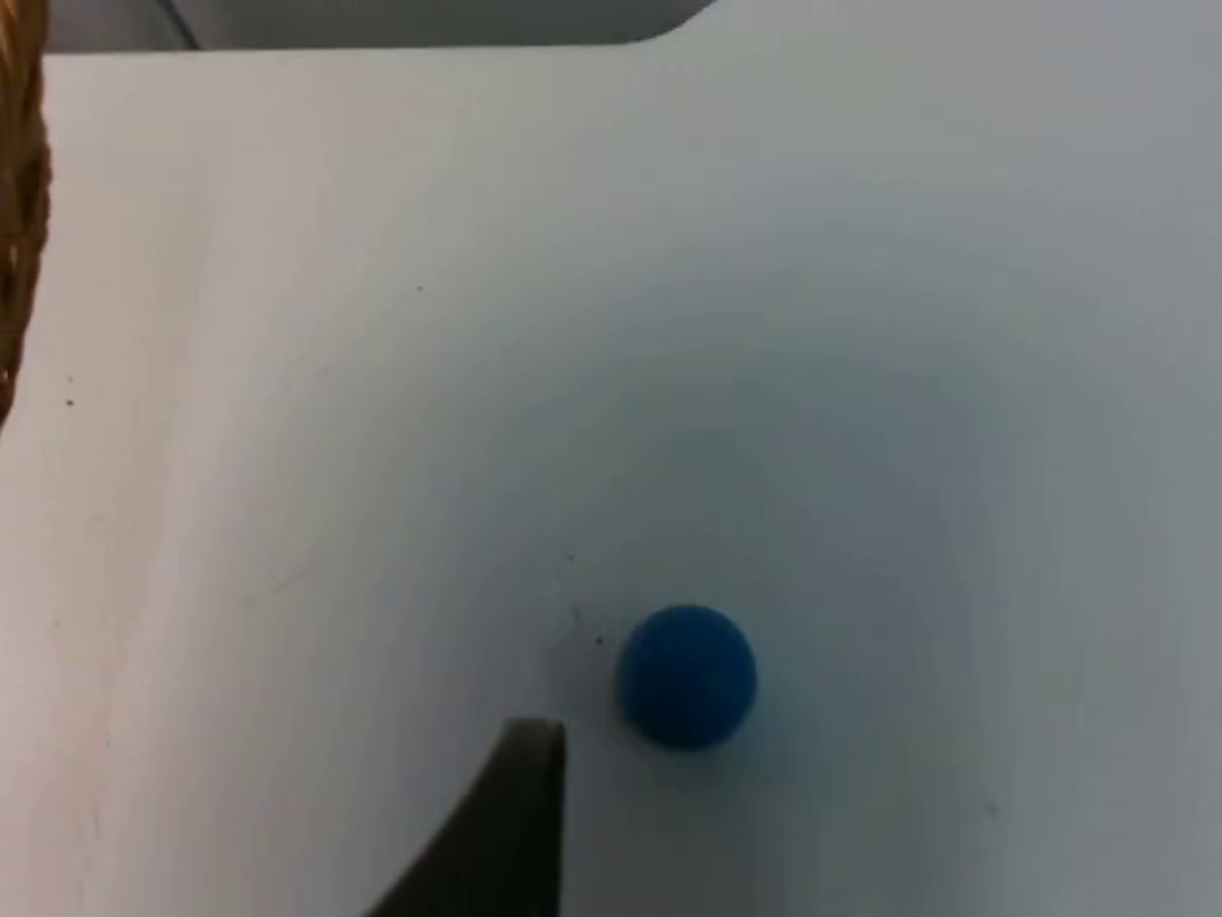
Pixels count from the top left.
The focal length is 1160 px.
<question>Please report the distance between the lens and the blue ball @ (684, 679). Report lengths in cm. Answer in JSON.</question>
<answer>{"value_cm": 35.8}</answer>
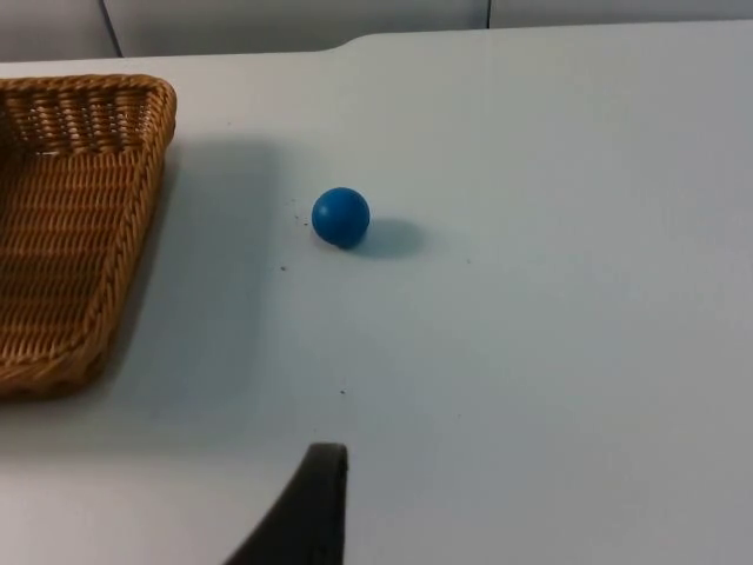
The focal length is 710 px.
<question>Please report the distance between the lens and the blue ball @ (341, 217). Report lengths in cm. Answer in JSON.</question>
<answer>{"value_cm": 49.8}</answer>
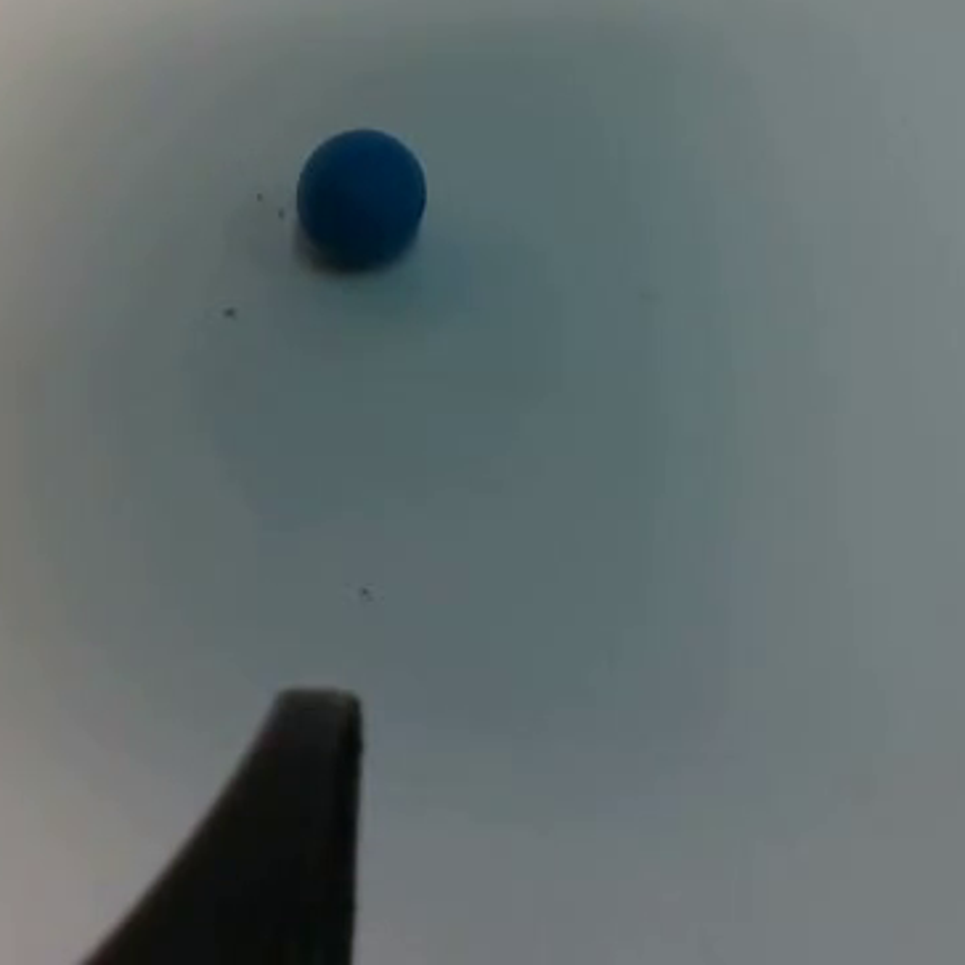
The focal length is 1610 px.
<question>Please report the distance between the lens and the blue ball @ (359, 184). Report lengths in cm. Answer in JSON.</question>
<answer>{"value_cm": 50.6}</answer>
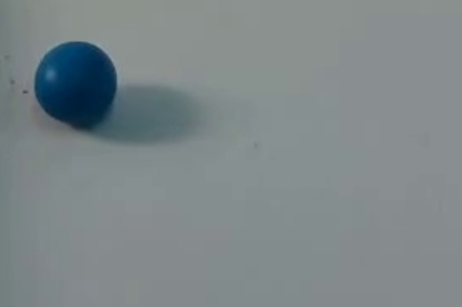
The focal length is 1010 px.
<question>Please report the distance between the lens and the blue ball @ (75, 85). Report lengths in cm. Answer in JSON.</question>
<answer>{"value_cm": 49.9}</answer>
